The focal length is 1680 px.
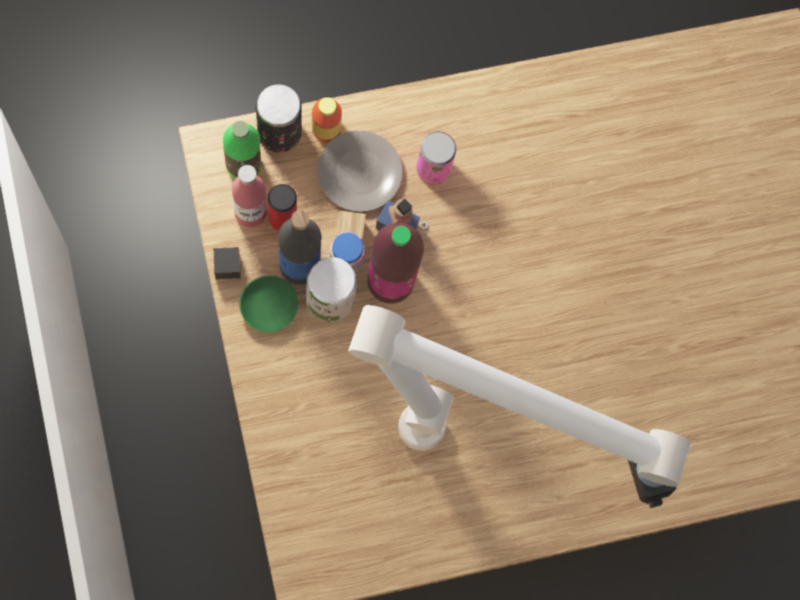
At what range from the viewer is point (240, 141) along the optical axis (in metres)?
2.986

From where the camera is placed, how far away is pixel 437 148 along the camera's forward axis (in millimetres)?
3056

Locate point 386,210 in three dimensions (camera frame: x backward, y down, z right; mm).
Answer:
(-3094, -165, -25)

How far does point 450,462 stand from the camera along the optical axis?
3.044 meters

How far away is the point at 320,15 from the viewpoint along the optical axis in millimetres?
3944

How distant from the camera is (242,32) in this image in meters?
3.921

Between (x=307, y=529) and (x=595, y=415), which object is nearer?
(x=595, y=415)

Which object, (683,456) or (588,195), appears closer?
(683,456)

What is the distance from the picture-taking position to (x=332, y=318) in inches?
120.44

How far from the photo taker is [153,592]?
11.827ft

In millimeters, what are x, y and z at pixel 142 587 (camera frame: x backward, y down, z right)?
(-3606, 617, -553)

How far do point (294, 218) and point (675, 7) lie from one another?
1.552 metres

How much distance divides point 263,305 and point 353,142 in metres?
0.357

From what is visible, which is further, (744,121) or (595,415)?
(744,121)

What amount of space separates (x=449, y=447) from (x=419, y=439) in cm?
6.8

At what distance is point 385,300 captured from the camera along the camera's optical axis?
3089 millimetres

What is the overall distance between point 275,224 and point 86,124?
3.077ft
